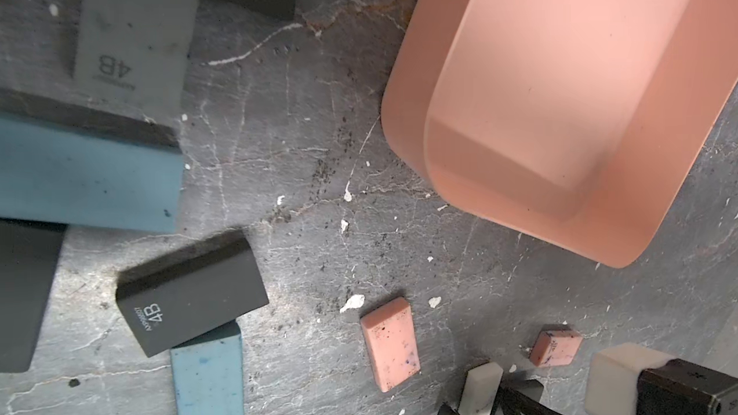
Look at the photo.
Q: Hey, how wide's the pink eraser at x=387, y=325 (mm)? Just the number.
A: 25
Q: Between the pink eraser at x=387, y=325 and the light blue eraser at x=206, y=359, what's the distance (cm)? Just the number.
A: 8.0
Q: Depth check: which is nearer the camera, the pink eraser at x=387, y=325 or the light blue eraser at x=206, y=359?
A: light blue eraser
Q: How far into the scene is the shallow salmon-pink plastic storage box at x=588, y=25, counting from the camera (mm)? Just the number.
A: 189
